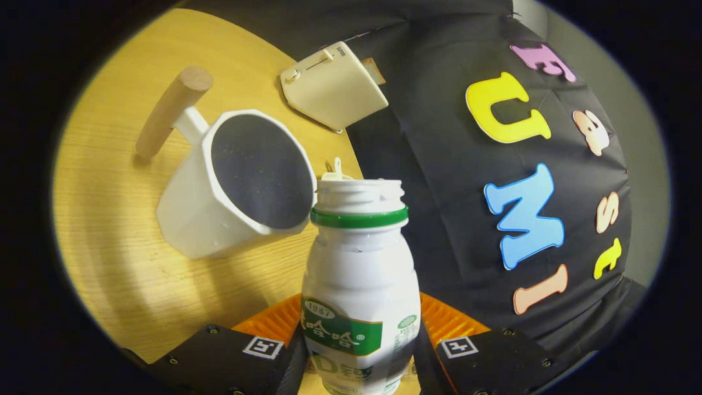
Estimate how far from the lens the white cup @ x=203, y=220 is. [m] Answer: approximately 0.090 metres
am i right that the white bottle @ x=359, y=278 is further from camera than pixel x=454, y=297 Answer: nope
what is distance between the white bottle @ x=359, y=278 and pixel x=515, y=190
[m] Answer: approximately 0.688 metres
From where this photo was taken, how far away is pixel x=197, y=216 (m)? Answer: approximately 0.090 metres
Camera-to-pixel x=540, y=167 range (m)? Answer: approximately 0.485 metres
